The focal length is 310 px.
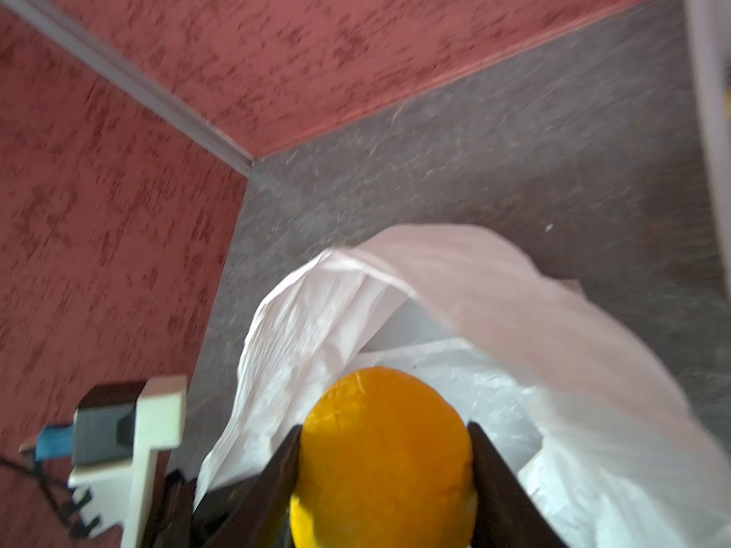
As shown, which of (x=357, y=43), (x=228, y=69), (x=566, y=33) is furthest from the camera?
(x=228, y=69)

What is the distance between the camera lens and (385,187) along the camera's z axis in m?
0.518

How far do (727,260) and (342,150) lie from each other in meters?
0.560

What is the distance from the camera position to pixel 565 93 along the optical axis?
15.25 inches

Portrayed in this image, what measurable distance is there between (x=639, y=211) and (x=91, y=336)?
83.9 centimetres

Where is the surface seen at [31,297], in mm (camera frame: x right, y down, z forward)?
(-536, 35, 522)

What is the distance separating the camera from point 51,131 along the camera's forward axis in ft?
1.799

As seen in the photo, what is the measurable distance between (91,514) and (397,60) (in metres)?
0.616

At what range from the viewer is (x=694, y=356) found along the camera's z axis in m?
0.251

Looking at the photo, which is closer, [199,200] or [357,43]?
[357,43]

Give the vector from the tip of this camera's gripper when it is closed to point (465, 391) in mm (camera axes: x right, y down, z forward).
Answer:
(110, 76, 252)

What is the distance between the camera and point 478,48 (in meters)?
0.480

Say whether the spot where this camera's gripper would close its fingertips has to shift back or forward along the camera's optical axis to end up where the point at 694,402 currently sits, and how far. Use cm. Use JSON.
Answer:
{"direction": "forward", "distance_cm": 14.8}

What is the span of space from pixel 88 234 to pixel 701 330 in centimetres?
86.6

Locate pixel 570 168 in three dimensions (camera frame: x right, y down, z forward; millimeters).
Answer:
(247, -118, 355)

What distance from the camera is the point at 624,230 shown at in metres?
0.306

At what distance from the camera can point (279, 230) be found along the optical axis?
647 millimetres

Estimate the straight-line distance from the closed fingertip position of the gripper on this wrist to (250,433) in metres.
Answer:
0.161

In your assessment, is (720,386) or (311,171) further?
(311,171)

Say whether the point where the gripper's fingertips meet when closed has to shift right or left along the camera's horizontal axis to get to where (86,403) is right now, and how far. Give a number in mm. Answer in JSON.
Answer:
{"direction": "left", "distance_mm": 145}

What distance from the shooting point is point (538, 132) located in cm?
39.3

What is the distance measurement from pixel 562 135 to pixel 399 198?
9.15 inches

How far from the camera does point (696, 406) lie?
9.53 inches

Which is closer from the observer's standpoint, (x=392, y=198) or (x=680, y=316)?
(x=680, y=316)

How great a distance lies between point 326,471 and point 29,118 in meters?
0.764

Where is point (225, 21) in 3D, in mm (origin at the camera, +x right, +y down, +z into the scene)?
(-229, -389, 508)

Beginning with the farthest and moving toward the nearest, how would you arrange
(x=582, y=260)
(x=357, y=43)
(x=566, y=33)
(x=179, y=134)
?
(x=179, y=134) > (x=357, y=43) > (x=566, y=33) > (x=582, y=260)
